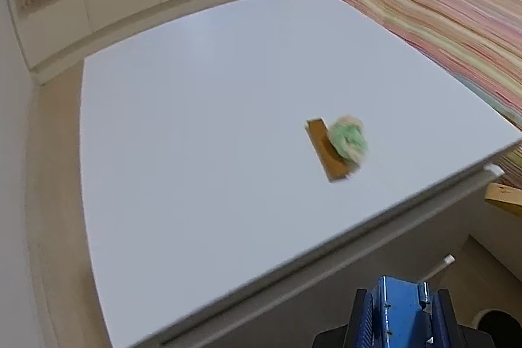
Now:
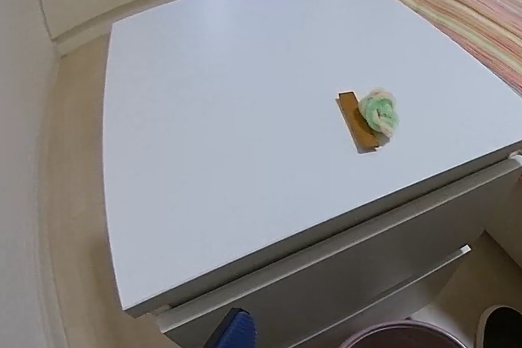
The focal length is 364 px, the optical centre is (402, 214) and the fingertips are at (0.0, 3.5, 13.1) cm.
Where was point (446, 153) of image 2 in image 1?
[420, 171]
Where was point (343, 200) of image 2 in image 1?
[318, 233]
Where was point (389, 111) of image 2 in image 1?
[357, 138]
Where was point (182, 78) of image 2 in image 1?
[156, 116]
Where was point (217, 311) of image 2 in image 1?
[207, 347]
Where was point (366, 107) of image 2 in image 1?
[334, 135]
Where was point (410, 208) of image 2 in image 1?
[388, 231]
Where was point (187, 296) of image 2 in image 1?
[176, 334]
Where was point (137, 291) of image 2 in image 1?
[131, 341]
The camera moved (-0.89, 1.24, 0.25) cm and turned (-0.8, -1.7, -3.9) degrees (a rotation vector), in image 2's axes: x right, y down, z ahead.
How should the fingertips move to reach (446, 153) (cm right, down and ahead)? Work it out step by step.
Match in image 1: (420, 171)
Lens distortion: too large to triangulate
Estimated depth ~ 25.0 cm
Right of the camera = (x - centre x) * depth / focal length = (446 - 402) * 25.0 / 364 = 3.0 cm
Down from the camera = (y - centre y) * depth / focal length = (153 - 214) * 25.0 / 364 = -4.2 cm
Offset = (right, down, depth) - fingertips = (3.0, -4.2, 25.0) - (0.0, 3.5, 13.1) = (3.0, -7.7, 11.9) cm
Would closing now pinch that exact spot? no
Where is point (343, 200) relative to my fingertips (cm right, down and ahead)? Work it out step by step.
Match in image 1: (318, 233)
Lens distortion: small
Without the rotation = (318, 233) rotated by (0.8, 1.7, 3.9) degrees = (328, 222)
Disparity in y = 222 - 200 = 22 px
Pixels from centre = 222 - 214 = 8 px
Depth = (focal length * move down - pixels from centre * move ahead) / disparity = (364 * 1.24 - 8 * 0.25) / 22 = (451.36 - 2) / 22 = 449.36 / 22 = 20.4 cm
Right of the camera = (x - centre x) * depth / focal length = (343 - 402) * 20.4 / 364 = -3.3 cm
Down from the camera = (y - centre y) * depth / focal length = (200 - 214) * 20.4 / 364 = -0.8 cm
Offset = (right, down, depth) - fingertips = (-3.3, -0.8, 20.4) - (0.0, 3.5, 13.1) = (-3.3, -4.3, 7.3) cm
Would closing now pinch that exact spot? no
